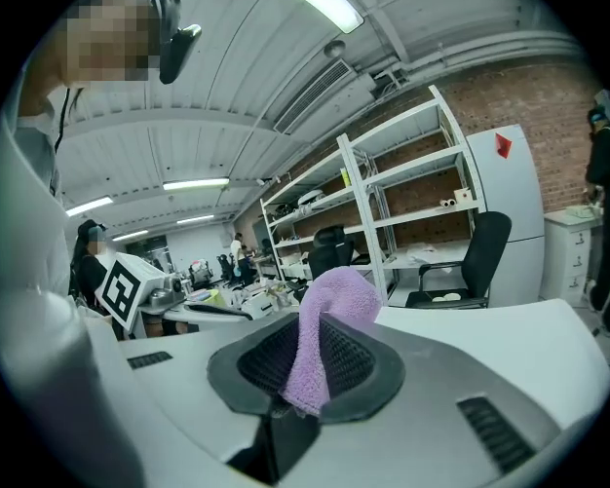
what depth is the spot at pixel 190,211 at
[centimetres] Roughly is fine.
449 cm.

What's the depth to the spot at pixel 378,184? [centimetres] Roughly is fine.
156 cm.

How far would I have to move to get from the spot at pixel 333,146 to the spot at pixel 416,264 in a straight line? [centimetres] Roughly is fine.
217 cm.

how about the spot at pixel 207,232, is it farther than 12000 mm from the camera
No.

